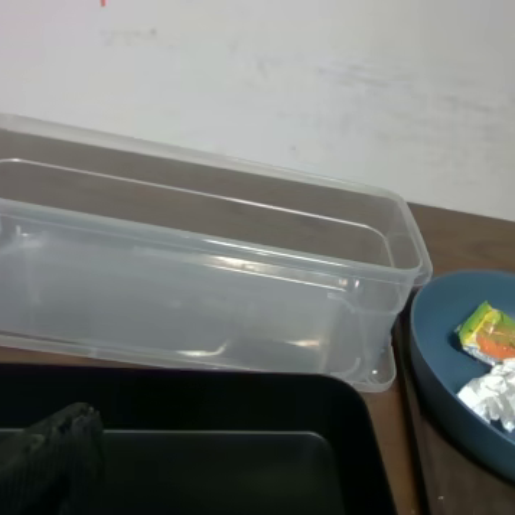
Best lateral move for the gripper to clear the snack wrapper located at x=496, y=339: left.
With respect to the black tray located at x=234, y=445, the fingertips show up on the right side of the frame.
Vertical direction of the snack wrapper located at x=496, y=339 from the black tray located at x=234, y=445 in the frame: up
